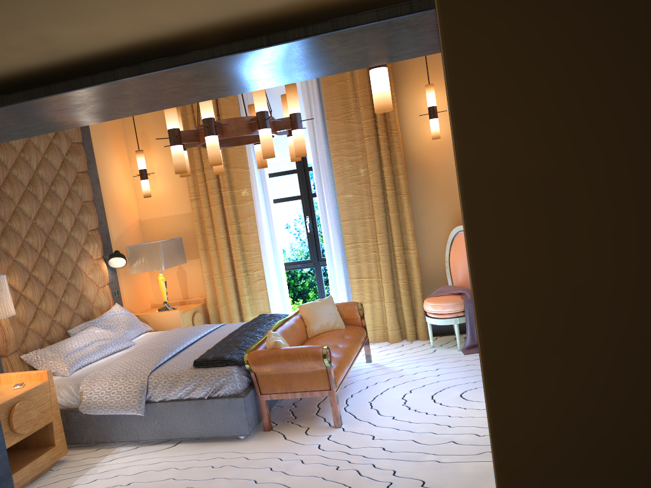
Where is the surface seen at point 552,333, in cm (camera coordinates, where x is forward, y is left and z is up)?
(116, -47, -16)

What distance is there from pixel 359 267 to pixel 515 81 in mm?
4927

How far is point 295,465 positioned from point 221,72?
247 centimetres

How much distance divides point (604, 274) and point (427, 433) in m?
2.79

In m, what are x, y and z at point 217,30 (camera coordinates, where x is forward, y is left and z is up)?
(1.81, 0.35, 0.73)

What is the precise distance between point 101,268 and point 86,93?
403 centimetres

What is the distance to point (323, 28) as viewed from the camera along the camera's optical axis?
1.72m

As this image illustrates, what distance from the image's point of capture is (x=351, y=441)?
3719 mm

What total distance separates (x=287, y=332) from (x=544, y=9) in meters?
3.90

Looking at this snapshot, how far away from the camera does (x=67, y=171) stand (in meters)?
5.40

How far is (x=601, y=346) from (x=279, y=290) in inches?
208

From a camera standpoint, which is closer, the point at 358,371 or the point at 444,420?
the point at 444,420

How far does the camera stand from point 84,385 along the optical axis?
166 inches

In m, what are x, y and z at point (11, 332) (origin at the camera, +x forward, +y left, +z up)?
(4.51, 2.51, -0.61)

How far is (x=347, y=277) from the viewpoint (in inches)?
241

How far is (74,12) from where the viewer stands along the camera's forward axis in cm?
149

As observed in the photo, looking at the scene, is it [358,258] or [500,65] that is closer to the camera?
[500,65]

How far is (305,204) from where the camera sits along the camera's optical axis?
6435 mm

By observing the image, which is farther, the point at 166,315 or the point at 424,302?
the point at 166,315

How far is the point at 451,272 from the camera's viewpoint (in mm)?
5797

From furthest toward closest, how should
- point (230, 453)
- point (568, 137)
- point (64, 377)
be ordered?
point (64, 377) > point (230, 453) > point (568, 137)

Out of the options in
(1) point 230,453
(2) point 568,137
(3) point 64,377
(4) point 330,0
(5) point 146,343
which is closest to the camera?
(2) point 568,137

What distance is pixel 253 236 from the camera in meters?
6.22
